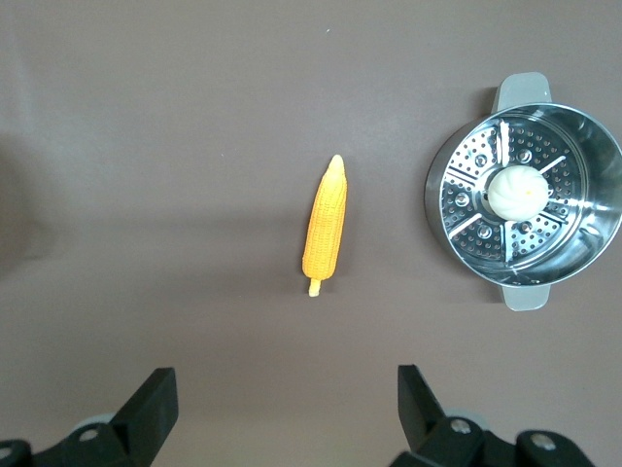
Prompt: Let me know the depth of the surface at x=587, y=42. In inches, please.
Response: 20.1

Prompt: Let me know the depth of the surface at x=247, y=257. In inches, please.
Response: 23.0

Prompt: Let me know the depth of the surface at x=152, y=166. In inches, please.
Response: 22.3

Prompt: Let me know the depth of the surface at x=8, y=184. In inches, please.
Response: 22.8

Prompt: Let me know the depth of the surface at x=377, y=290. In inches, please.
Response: 23.1

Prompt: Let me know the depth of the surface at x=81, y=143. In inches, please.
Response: 22.2

